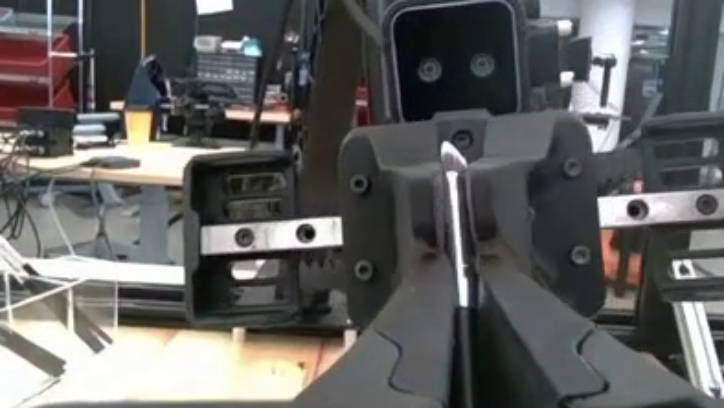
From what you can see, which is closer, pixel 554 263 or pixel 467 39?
pixel 554 263

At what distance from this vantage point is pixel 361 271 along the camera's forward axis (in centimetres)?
17.4

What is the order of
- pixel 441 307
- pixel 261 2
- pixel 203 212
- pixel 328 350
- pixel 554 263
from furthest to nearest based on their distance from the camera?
pixel 261 2 → pixel 328 350 → pixel 203 212 → pixel 554 263 → pixel 441 307

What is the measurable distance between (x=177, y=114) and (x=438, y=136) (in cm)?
234.5

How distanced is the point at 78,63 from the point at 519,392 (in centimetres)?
484.6

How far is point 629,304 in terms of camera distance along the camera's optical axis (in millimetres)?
653

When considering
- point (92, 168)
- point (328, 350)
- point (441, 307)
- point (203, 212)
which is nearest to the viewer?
point (441, 307)

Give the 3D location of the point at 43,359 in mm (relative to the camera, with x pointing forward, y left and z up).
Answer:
(487, 247, -121)

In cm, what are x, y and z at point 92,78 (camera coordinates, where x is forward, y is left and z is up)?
(440.1, 192.5, 91.0)

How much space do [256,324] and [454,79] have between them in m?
0.108

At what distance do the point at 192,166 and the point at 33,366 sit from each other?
371 millimetres

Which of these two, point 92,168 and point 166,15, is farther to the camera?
point 166,15

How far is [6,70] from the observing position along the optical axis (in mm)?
4175

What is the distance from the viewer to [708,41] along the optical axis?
0.521 m

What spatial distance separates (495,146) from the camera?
0.564 feet

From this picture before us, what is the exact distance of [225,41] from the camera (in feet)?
13.721

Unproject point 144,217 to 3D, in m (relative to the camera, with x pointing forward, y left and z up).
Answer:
(2.229, 0.784, -0.047)

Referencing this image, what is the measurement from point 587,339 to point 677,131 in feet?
0.432

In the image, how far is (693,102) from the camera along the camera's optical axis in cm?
53.3

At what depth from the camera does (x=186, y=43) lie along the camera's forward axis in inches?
169.39

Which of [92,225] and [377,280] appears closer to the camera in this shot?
[377,280]

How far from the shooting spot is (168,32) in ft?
14.151

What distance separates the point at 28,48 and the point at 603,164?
4.761m
